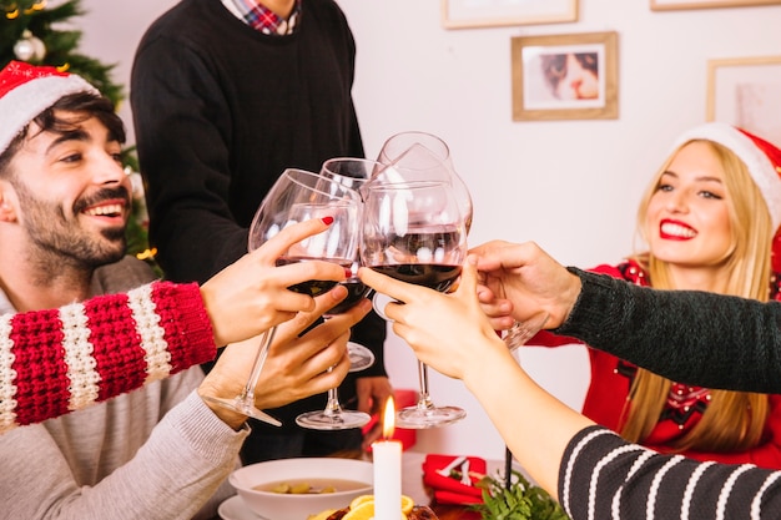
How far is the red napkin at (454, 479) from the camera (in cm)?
149.0
